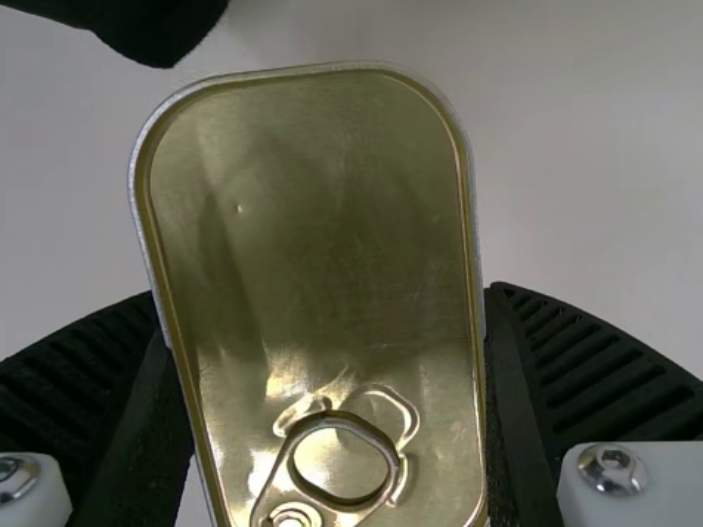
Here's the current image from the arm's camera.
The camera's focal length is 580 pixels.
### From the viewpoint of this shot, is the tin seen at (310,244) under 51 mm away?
No

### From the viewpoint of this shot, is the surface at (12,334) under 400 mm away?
Yes

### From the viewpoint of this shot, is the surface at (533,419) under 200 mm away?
Yes

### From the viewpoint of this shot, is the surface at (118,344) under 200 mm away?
Yes

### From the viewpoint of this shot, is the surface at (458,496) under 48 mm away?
No

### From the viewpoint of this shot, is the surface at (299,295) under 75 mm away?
No

